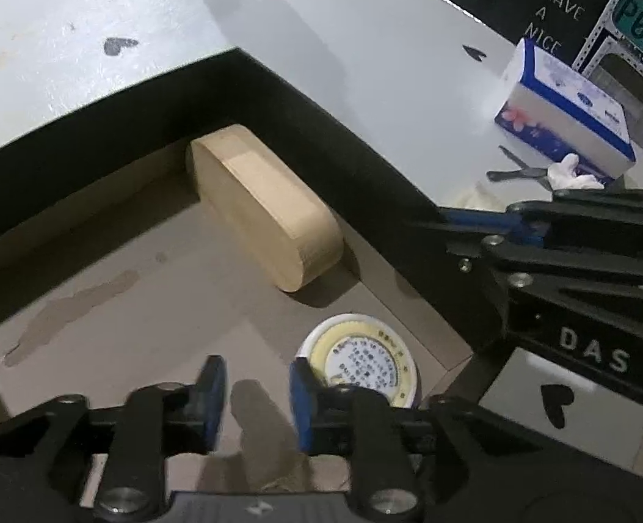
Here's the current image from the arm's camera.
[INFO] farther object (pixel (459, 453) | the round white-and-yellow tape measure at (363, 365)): the round white-and-yellow tape measure at (363, 365)
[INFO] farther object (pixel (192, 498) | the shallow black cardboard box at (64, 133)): the shallow black cardboard box at (64, 133)
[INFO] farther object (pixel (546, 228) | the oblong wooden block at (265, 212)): the oblong wooden block at (265, 212)
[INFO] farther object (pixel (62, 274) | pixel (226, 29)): pixel (226, 29)
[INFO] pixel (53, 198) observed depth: 6.7 inches
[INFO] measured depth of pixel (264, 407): 7.1 inches
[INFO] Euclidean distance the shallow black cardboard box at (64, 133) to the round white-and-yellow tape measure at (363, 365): 6.0 inches
